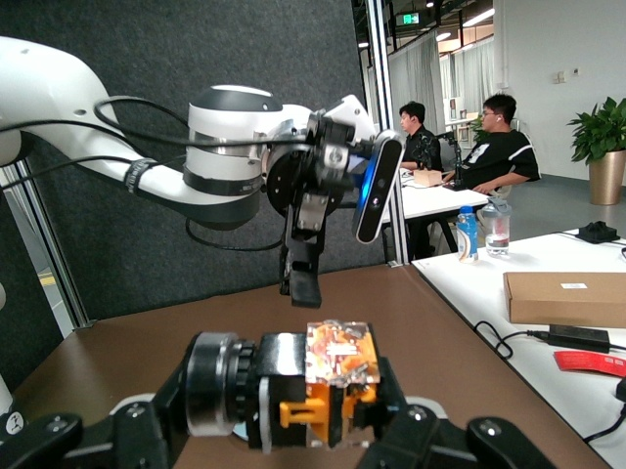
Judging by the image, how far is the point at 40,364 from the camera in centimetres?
112.4

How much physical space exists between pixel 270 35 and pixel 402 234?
0.80 meters

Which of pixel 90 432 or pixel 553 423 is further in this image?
pixel 553 423

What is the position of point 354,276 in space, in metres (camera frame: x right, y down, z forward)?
(0.139, 0.142, 1.345)

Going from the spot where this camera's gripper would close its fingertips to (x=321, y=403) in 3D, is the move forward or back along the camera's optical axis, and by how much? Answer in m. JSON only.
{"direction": "back", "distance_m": 0.045}

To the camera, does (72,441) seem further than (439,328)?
No

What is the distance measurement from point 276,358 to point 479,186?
2991 millimetres

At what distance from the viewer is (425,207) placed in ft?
7.01

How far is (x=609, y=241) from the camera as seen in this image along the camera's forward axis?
126.1 centimetres

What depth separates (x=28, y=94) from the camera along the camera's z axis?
35.8 cm

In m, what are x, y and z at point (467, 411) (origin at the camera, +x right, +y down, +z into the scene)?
(0.277, 0.322, 0.687)

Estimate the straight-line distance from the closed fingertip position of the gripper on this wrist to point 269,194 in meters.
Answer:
0.23

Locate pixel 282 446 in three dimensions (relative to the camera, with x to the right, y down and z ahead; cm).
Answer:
(-1.1, 6.9, 12.3)

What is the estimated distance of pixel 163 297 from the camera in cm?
137.9

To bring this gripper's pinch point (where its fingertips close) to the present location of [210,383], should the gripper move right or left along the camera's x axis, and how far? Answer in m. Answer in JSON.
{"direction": "left", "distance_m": 0.023}

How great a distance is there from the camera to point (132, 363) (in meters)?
1.03

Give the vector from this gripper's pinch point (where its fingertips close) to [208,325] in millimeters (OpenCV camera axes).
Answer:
(-319, 218, 1004)

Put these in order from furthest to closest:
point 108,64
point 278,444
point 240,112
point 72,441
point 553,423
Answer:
point 108,64, point 553,423, point 240,112, point 278,444, point 72,441

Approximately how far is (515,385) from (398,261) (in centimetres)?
68.2

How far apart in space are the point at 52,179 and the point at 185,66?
0.57 meters

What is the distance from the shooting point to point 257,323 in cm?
113.0

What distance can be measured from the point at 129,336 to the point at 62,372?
0.20m

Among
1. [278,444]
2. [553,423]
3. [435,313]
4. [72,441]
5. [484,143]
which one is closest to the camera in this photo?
[72,441]

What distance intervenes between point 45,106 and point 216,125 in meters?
0.17

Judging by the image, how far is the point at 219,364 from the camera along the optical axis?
123 millimetres

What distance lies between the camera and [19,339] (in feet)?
3.64

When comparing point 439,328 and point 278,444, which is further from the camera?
point 439,328
